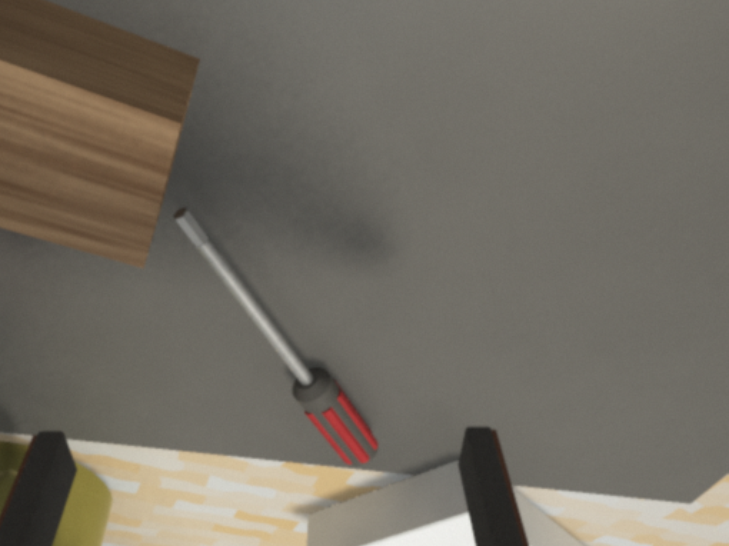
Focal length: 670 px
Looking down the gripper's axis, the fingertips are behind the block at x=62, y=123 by 32 millimeters.
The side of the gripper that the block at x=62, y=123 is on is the left.
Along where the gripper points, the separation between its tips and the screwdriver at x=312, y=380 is 63 millimeters.
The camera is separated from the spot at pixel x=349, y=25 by 141 millimeters.
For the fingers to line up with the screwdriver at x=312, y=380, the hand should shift 9 millimeters right.
